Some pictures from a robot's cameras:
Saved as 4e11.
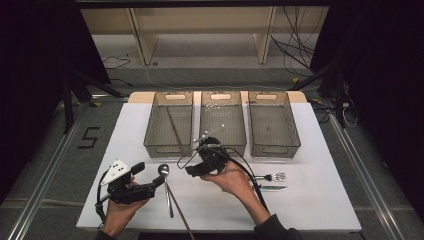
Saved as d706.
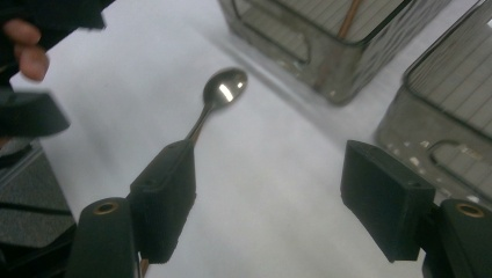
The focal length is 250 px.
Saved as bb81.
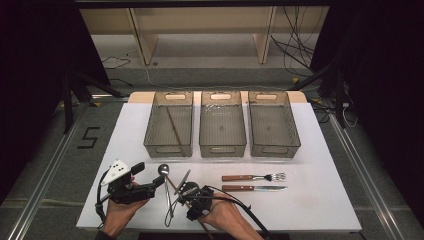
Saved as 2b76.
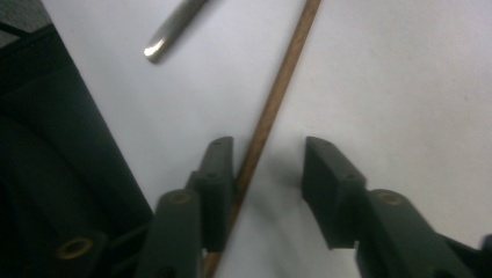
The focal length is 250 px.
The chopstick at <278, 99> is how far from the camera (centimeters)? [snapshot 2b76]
11.0 centimetres

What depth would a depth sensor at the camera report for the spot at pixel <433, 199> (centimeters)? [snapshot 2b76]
10.9 centimetres

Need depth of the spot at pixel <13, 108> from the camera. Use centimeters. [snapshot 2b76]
16.0 centimetres

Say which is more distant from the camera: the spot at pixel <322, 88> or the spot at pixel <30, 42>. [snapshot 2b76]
the spot at pixel <30, 42>

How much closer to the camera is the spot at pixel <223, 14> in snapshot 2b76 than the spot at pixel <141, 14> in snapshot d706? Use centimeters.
19.7 centimetres

